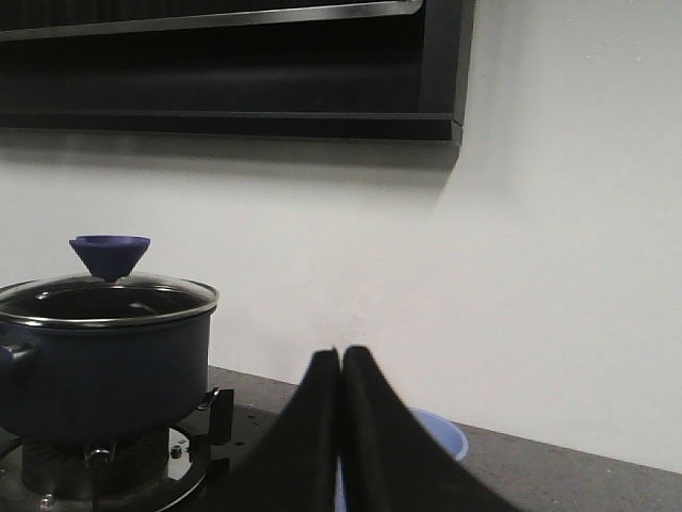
Query: The spot at pixel x=465, y=46 or the spot at pixel x=70, y=421, farther from camera?
Result: The spot at pixel x=465, y=46
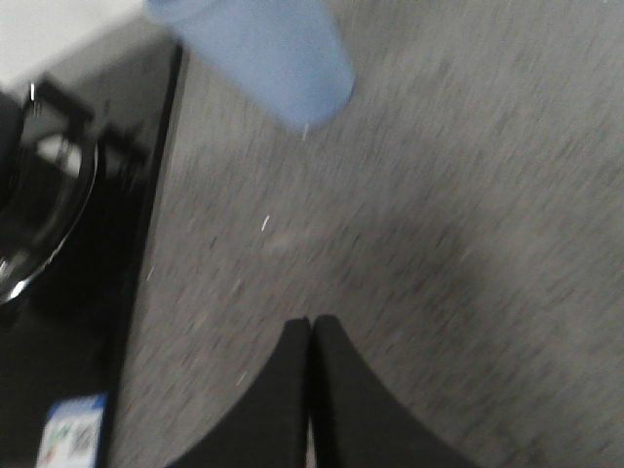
Query: The spot at pixel x=299, y=296 or the spot at pixel x=152, y=40, farther from camera?
Result: The spot at pixel x=152, y=40
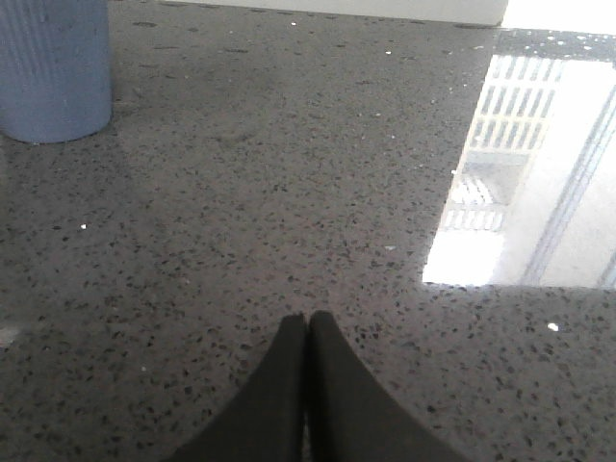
Query: The spot at pixel x=477, y=250 or the spot at pixel x=544, y=122, farther from camera?
Result: The spot at pixel x=544, y=122
